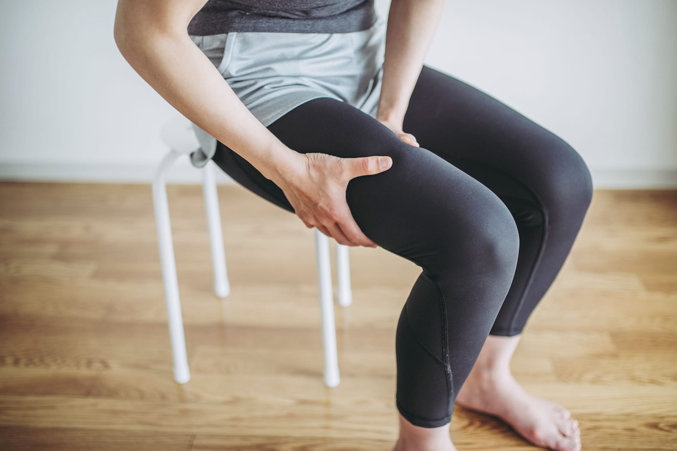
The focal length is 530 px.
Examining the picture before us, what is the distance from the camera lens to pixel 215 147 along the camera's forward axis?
0.72m

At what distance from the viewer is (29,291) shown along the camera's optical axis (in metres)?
1.23

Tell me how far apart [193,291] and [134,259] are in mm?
231

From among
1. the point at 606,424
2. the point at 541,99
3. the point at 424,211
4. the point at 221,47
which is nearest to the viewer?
the point at 424,211

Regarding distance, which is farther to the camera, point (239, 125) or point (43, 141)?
point (43, 141)

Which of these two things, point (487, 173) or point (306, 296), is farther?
point (306, 296)

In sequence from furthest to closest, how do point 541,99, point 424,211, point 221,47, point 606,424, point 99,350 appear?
point 541,99 → point 99,350 → point 606,424 → point 221,47 → point 424,211

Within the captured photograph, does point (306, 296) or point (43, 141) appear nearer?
point (306, 296)

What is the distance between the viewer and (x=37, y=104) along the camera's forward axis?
1.65 meters

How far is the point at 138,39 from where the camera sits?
54 cm

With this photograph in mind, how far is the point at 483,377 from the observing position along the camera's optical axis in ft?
2.82

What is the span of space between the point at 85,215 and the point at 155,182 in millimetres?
836

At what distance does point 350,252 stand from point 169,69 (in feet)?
2.85

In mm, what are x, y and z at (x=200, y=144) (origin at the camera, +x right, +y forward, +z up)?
(-194, 737, 114)

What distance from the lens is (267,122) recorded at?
2.17ft

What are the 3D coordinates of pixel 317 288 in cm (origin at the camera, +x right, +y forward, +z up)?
(-5, 124, -15)

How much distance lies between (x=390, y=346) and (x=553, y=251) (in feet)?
1.35

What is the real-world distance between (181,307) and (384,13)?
93cm

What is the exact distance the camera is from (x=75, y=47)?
155 cm

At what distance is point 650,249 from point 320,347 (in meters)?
0.88

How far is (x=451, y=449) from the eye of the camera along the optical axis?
0.72 m

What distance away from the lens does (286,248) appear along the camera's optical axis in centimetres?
138

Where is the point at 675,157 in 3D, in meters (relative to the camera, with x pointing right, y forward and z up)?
(1.00, 1.56, 0.20)
